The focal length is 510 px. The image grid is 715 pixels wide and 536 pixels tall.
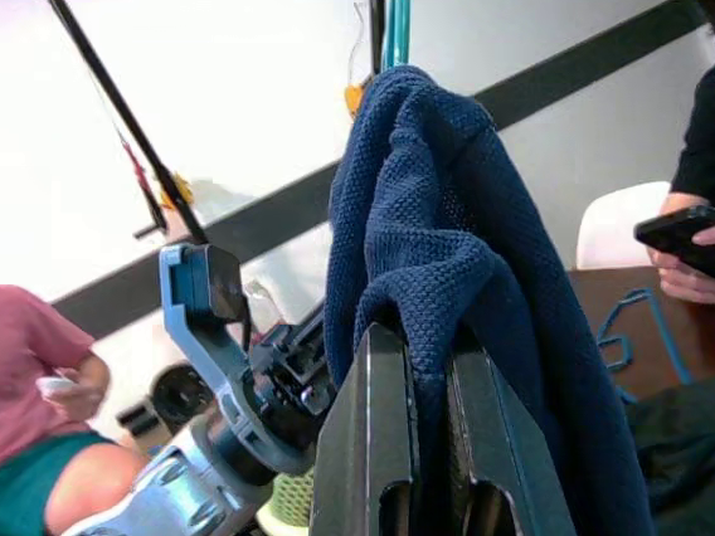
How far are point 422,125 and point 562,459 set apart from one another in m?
0.078

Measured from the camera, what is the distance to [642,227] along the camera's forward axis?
484 millimetres

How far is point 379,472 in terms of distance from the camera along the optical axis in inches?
2.53

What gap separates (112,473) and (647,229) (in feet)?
3.176

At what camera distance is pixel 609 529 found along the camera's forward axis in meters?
0.103

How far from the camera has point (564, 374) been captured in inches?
4.14

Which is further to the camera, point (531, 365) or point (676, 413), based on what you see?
point (676, 413)

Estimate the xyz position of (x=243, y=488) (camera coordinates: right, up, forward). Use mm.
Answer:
(-55, -106, 252)

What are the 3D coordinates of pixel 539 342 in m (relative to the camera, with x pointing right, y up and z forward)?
(0.038, -0.016, 0.107)

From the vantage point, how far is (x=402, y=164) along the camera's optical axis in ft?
0.359

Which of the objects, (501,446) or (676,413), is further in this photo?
(676,413)

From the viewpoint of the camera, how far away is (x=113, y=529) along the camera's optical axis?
24.7cm

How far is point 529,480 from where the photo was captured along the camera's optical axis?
0.065 metres

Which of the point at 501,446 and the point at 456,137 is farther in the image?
the point at 456,137

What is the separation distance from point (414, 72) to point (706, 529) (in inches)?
14.46

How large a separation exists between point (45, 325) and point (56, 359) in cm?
7.5

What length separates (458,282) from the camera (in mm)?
85

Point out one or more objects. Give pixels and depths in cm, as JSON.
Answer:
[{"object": "navy garment", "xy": [412, 201], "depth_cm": 10.5}]
